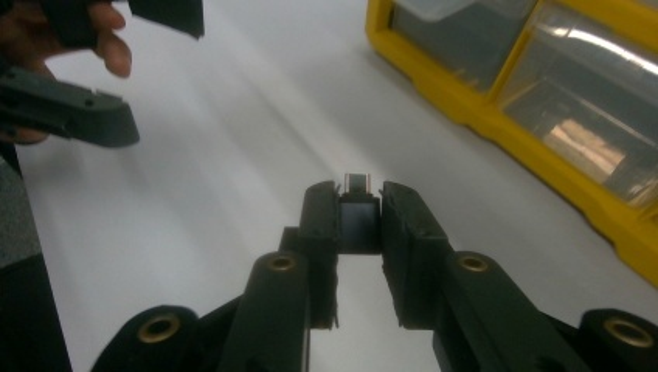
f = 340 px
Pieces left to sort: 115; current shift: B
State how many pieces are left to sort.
115 pieces
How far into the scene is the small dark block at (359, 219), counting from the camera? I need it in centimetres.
9.1 cm
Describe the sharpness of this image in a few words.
Somewhat blurry and grainy
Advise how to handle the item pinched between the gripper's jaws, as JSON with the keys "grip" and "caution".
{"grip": "light, steady pinch on the sides of the dark body", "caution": "avoid knocking or bending the metal tip"}
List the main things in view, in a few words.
Dark gripper jaws, small dark item with metal tip, yellow-framed clear container, another gripper, fingers, white surface
